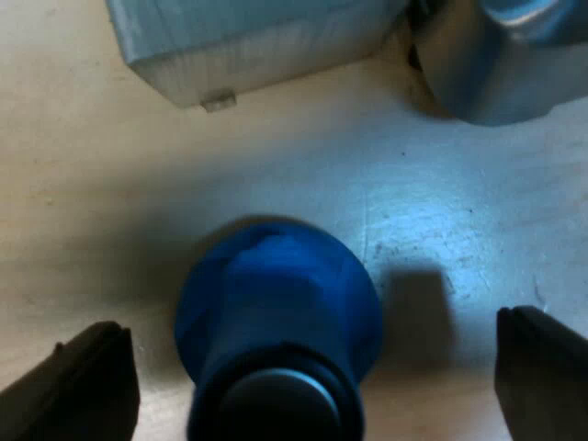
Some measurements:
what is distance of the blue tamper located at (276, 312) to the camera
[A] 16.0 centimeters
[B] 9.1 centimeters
[B]
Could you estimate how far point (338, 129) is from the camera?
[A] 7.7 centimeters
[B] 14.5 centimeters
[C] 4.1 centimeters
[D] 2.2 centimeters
[B]
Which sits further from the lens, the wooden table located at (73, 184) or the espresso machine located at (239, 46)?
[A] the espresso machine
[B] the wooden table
[B]
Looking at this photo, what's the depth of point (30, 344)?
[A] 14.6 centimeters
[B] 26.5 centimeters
[A]
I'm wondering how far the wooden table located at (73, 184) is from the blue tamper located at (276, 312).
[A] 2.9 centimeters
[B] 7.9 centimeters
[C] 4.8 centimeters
[B]
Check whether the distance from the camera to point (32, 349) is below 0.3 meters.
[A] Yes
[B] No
[A]
